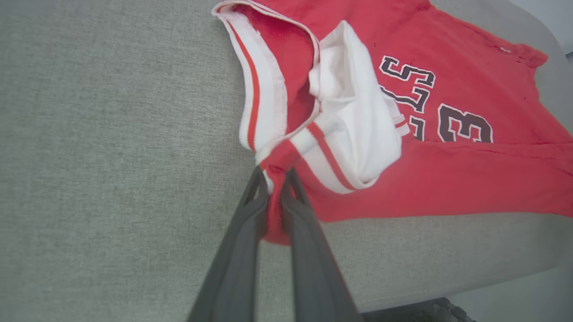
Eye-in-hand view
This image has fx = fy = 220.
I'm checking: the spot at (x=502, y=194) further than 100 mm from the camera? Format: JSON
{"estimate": true}

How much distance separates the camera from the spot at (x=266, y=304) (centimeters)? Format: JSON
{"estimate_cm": 15.6}

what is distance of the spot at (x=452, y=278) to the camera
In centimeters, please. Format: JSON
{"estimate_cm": 21.2}

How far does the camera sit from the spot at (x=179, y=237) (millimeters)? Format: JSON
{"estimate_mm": 145}

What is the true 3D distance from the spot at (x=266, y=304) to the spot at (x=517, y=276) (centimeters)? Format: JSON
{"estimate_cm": 31.1}

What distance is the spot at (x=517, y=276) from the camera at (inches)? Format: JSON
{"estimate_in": 9.7}

